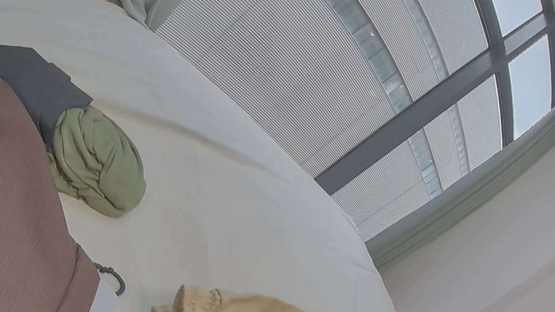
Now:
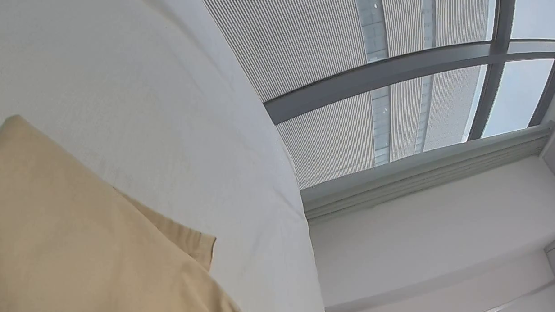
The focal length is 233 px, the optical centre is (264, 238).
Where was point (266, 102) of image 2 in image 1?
[318, 179]
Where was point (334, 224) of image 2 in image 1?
[403, 265]
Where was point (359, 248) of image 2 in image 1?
[434, 281]
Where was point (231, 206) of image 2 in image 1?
[335, 294]
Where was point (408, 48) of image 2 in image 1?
[425, 88]
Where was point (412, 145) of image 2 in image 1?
[459, 168]
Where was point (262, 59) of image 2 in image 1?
[307, 141]
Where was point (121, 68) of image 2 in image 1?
[263, 235]
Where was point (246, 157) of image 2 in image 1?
[329, 247]
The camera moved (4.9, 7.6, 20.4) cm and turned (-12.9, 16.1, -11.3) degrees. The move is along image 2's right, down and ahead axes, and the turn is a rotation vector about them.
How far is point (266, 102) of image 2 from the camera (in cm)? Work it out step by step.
Match in image 1: (318, 179)
Lens distortion: too large to triangulate
Depth: about 125.7 cm
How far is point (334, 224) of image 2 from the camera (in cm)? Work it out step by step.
Match in image 1: (403, 265)
Lens distortion: too large to triangulate
Depth: about 204.4 cm
